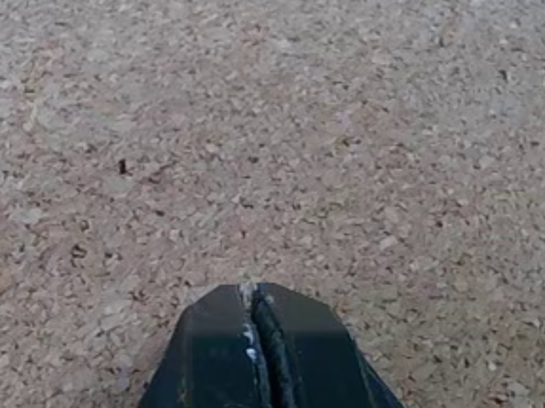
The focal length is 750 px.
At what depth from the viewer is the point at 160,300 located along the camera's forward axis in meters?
0.106

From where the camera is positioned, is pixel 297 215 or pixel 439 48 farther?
pixel 439 48

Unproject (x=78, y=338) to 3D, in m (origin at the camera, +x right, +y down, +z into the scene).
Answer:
(-0.027, 0.019, 0.101)

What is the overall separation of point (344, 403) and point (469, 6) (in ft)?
0.376

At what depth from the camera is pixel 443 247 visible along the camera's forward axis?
4.70 inches

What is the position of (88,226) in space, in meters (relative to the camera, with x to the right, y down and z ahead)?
(-0.028, 0.004, 0.114)

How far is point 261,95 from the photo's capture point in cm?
13.8

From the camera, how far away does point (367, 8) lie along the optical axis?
0.521 feet

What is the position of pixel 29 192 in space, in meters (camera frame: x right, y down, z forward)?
(-0.039, -0.002, 0.117)

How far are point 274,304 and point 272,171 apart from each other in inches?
1.46

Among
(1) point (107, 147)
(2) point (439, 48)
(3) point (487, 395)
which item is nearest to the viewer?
(3) point (487, 395)

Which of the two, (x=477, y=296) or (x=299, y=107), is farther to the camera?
(x=299, y=107)

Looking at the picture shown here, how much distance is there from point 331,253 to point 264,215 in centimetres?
1.2

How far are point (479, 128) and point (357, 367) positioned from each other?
7.2 cm

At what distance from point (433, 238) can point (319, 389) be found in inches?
2.11

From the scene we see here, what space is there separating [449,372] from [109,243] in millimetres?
52

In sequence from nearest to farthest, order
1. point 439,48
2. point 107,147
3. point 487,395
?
point 487,395 < point 107,147 < point 439,48

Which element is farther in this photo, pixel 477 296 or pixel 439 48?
pixel 439 48

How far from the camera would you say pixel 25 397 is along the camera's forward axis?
0.094 meters

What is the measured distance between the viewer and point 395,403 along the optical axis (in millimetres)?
76

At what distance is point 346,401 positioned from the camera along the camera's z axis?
0.235ft

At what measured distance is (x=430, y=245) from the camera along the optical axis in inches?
4.69

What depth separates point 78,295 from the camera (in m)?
0.105
